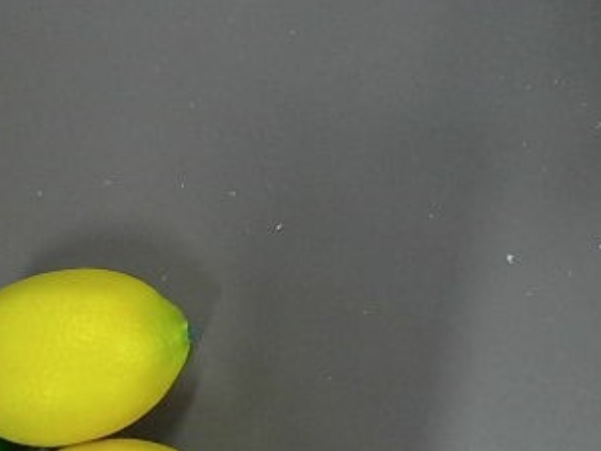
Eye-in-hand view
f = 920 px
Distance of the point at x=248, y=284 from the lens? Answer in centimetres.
39.3
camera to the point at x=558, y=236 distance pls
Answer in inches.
14.3
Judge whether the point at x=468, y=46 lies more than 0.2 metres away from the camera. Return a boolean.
True
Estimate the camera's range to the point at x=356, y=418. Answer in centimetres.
38.0
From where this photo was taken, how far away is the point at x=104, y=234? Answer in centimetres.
40.9
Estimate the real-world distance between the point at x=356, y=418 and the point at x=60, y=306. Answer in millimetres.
123
